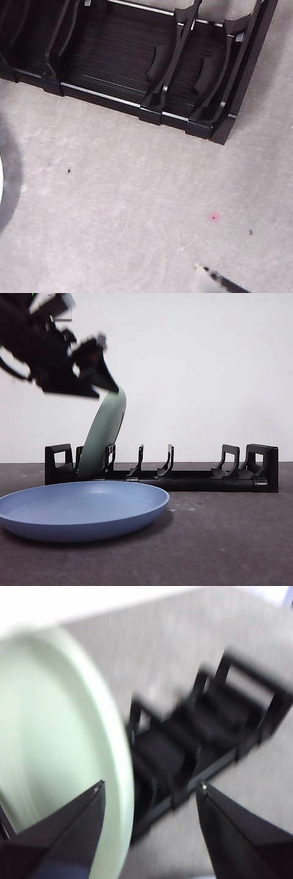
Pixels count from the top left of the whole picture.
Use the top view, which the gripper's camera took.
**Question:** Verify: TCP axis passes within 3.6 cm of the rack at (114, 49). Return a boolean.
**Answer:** False

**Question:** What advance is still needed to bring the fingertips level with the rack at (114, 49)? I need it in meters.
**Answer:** 0.336

